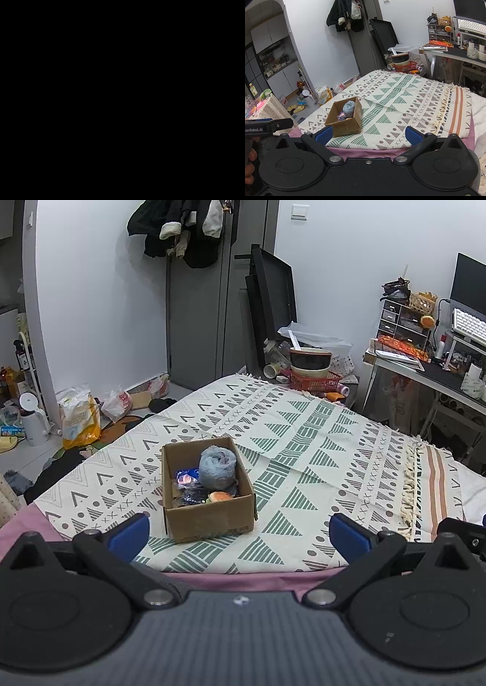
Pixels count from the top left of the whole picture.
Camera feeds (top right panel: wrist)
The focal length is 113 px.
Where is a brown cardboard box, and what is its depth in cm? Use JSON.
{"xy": [345, 128], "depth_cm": 50.2}
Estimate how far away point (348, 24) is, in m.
1.359
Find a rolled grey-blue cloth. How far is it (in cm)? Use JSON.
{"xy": [348, 108], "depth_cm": 57.1}
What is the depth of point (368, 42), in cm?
157.3
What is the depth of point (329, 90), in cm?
164.0
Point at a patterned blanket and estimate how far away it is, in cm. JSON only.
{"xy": [403, 96], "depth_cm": 66.2}
